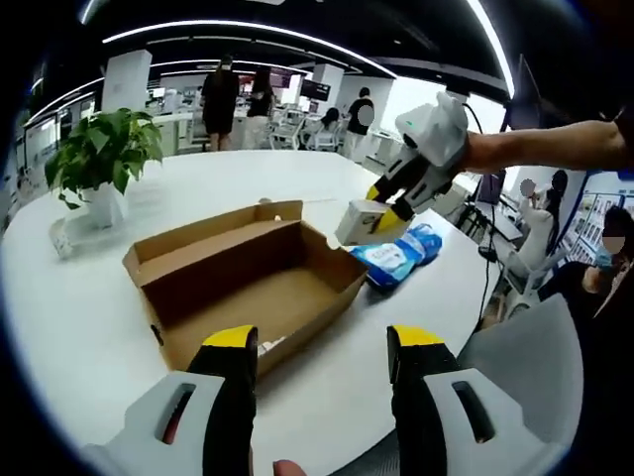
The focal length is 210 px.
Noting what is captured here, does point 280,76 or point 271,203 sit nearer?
point 271,203

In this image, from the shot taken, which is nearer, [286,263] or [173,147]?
[286,263]

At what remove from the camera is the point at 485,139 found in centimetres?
18.3

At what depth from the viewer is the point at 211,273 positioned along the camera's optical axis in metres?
0.266

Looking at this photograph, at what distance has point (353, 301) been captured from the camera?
36.0 centimetres

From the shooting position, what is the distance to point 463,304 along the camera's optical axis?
40.0 cm

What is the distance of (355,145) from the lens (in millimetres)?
3653

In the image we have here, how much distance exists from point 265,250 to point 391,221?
0.668ft

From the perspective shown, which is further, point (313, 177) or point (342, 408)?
point (313, 177)

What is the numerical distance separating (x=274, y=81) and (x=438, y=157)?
3.505m

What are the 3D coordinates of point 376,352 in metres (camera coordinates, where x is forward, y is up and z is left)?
(0.283, -0.180, -0.081)

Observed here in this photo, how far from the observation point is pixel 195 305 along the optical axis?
0.865 feet

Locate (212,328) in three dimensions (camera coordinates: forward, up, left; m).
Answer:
(0.251, -0.133, 0.163)

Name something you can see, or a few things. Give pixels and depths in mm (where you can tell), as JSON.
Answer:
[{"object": "blue soft pack", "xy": [396, 256], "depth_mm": 443}, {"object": "potted plant", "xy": [95, 163]}, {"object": "small cup", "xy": [61, 238]}, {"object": "white table", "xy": [90, 327]}, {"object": "carton", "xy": [358, 221], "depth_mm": 262}, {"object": "brown cardboard shoe box", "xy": [247, 283], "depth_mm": 336}]

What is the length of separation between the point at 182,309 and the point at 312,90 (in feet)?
13.357

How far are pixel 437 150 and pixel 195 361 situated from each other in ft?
0.844

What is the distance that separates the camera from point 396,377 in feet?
0.242

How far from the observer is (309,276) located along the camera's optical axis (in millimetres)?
386
